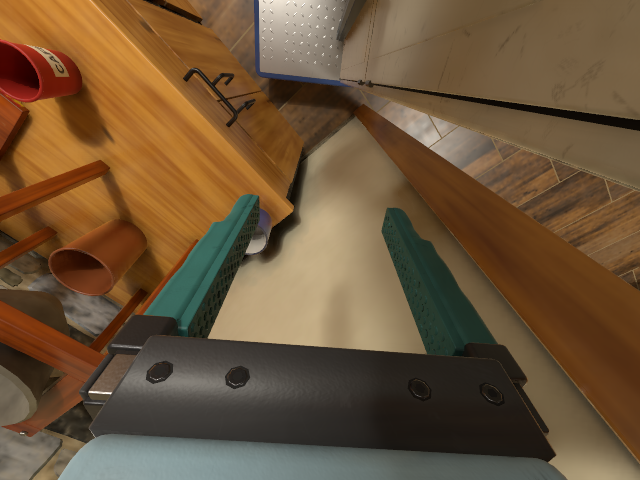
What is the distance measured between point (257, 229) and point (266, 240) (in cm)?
8.8

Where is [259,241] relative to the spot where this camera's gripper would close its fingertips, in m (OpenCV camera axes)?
(-0.142, 0.020, 0.465)

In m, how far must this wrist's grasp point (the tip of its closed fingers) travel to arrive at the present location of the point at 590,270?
0.186

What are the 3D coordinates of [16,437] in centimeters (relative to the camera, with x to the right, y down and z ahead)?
(-57.4, 37.4, 51.7)

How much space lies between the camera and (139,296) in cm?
73.8

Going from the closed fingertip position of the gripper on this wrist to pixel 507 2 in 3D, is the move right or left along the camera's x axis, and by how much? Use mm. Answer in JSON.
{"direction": "right", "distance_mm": 64}

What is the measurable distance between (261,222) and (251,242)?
0.076 metres

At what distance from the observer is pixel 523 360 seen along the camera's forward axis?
185 mm

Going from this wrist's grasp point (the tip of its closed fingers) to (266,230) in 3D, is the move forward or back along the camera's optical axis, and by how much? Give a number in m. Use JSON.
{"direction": "forward", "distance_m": 0.412}

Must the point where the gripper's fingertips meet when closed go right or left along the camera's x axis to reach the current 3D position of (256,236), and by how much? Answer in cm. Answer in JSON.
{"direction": "left", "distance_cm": 15.3}

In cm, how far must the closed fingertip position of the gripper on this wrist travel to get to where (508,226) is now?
19.4

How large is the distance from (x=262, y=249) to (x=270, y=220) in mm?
76

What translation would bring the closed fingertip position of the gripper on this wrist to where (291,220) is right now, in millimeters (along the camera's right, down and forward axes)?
(-82, -39, 608)

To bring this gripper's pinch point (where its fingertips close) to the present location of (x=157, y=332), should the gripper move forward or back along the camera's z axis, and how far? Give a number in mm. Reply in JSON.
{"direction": "back", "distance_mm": 97}

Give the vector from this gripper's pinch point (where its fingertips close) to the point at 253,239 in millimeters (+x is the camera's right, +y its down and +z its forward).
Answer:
(-158, 15, 474)

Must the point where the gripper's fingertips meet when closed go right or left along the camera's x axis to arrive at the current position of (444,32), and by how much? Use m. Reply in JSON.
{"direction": "right", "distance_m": 0.065}

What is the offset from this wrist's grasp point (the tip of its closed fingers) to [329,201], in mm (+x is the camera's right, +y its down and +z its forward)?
(22, -79, 505)

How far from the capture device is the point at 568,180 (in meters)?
1.454

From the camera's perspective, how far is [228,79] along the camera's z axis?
0.792 metres

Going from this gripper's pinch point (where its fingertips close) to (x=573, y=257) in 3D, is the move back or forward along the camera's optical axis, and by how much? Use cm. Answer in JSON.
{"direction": "forward", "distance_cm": 3.0}
